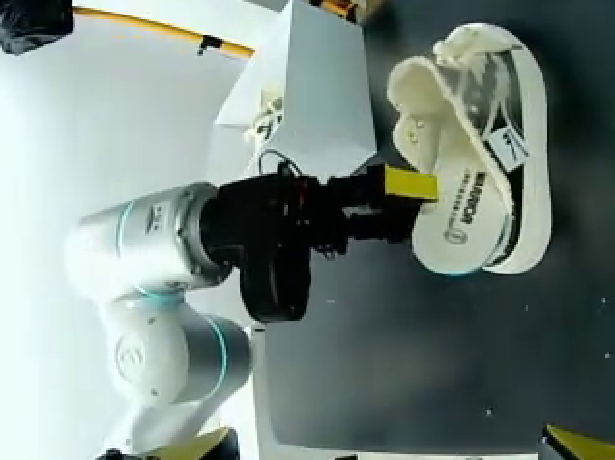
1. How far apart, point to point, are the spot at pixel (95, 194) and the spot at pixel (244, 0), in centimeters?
About 129 centimeters, straight-line.
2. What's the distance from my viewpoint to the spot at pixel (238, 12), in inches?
Approximately 80 inches.
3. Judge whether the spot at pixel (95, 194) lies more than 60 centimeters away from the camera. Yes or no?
yes
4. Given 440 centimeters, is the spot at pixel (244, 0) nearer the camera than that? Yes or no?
yes
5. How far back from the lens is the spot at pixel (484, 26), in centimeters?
34 centimeters from the camera.
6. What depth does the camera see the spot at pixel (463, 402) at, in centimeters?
It's about 33 centimeters away.
